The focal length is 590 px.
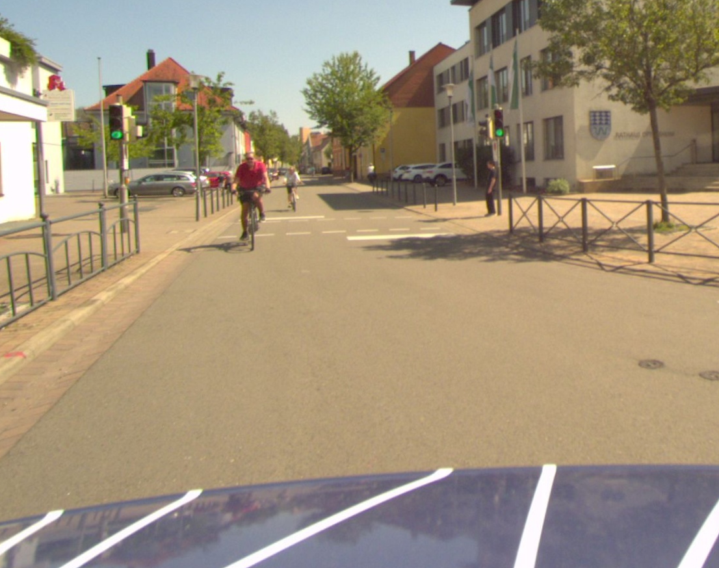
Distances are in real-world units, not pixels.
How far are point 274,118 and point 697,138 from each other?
5153 cm

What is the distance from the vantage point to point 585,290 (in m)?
7.77

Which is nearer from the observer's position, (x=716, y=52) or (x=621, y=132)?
(x=716, y=52)

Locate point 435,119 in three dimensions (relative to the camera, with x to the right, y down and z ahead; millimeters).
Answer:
(7207, -15587, 56794)

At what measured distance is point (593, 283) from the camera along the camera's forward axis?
817 centimetres

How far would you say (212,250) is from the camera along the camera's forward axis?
525 inches

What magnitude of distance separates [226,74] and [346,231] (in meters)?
22.3

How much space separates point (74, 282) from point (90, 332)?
5.62 feet

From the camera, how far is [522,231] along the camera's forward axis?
14.0 meters

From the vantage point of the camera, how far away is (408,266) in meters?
10.3

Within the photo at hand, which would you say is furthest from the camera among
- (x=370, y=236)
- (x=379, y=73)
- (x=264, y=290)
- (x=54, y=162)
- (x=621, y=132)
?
(x=379, y=73)

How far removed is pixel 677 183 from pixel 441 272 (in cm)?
1606

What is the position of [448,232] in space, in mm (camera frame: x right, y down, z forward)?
(2238, -1209, 14965)

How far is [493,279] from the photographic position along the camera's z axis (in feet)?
29.2

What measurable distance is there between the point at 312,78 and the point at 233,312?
160 feet

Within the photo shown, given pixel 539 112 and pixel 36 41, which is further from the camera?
pixel 539 112

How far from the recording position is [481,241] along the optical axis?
13094 mm

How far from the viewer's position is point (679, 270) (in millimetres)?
8211

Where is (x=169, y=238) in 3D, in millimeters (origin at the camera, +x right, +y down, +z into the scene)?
(-4133, -1196, 16047)

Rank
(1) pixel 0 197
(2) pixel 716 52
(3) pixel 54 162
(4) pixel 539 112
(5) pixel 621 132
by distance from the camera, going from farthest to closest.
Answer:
(3) pixel 54 162
(4) pixel 539 112
(5) pixel 621 132
(1) pixel 0 197
(2) pixel 716 52

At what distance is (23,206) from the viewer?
22.4 meters

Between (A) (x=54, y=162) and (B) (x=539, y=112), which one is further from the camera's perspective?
(A) (x=54, y=162)

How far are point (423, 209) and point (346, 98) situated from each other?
3216 cm
